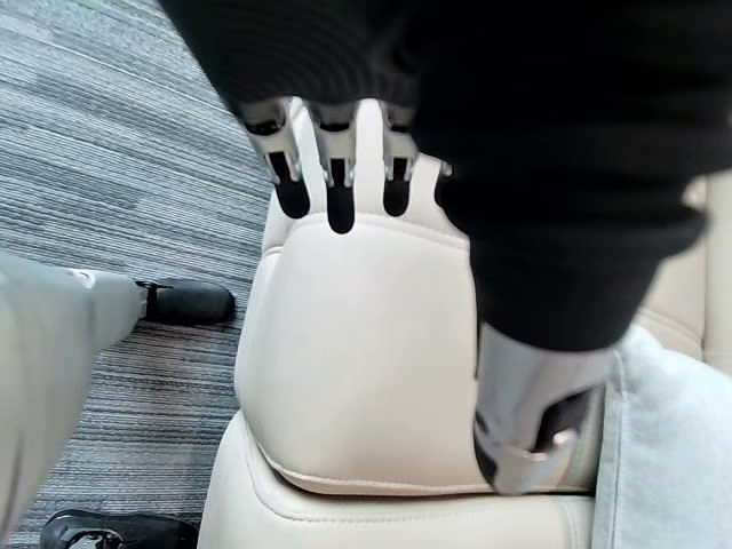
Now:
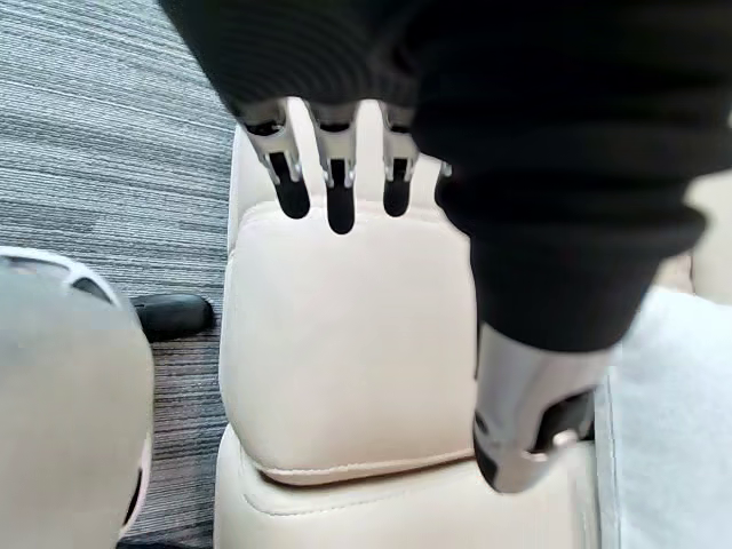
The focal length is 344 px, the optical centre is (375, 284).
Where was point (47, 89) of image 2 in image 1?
[112, 66]
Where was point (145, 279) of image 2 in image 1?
[177, 262]
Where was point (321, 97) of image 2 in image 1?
on the gripper
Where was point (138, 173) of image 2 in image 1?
[187, 160]
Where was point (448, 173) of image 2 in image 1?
on the gripper
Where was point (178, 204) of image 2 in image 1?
[219, 195]
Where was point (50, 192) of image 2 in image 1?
[101, 165]
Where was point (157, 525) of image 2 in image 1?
[141, 508]
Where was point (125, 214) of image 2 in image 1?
[167, 197]
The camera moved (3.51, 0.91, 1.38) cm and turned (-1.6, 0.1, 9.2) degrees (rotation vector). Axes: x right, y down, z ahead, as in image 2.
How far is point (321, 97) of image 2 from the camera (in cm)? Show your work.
Same point in image 1: it moves with the camera, so can't triangulate
Depth ~ 7.1 cm
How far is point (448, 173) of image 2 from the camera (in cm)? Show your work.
Same point in image 1: it moves with the camera, so can't triangulate
Depth ~ 6.5 cm
